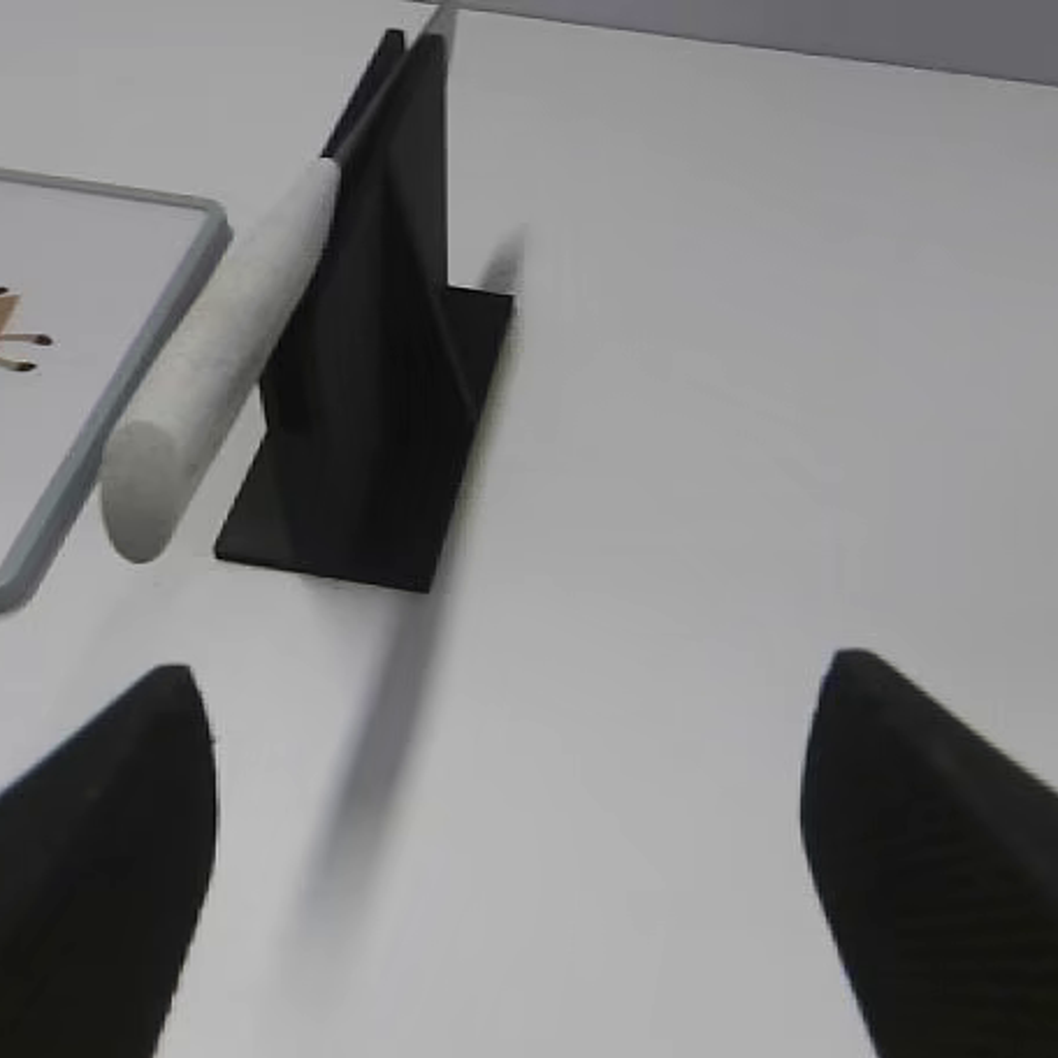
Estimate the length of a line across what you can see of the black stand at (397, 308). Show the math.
Actual size ≈ 17.2 cm
Endpoints: (322, 573), (445, 142)
Apparent size = sqrt((445 - 322)^2 + (573 - 142)^2) = 448 px
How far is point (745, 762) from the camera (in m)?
0.37
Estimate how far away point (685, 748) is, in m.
0.37
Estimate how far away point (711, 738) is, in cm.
37.1
